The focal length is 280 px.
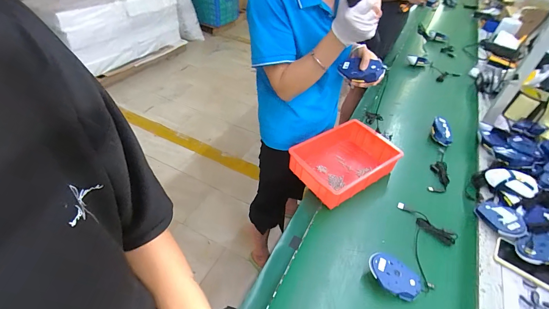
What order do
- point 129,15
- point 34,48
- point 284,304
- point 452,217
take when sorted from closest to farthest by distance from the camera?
point 34,48 → point 284,304 → point 452,217 → point 129,15

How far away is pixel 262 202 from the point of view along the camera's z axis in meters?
1.113

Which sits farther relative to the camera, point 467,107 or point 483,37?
point 483,37

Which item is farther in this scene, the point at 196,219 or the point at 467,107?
the point at 196,219

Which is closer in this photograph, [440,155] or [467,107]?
[440,155]

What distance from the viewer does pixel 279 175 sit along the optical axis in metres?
0.990

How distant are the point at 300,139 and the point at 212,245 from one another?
0.839 m

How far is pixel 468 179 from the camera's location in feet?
2.861

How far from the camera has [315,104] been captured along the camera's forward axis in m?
0.881

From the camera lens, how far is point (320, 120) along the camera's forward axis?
3.086 ft

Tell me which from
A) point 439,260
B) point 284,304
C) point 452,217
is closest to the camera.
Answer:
point 284,304

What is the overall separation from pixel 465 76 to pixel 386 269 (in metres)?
1.148

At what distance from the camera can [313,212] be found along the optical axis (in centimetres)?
76.8

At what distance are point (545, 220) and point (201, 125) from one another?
196.1cm

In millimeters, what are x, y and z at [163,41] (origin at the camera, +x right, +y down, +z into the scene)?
(-1010, -1024, 2584)

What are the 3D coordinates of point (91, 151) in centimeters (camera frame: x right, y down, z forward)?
(-14.7, -0.3, 22.8)

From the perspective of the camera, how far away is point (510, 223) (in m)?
0.719

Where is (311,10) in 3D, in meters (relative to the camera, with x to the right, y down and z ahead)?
(0.090, -0.349, 0.686)

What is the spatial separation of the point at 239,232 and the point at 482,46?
5.370 ft

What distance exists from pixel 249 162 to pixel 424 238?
4.398ft

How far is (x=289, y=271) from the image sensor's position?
662 mm

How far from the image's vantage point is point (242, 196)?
172.1 cm

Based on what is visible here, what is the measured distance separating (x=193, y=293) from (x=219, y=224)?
3.977ft
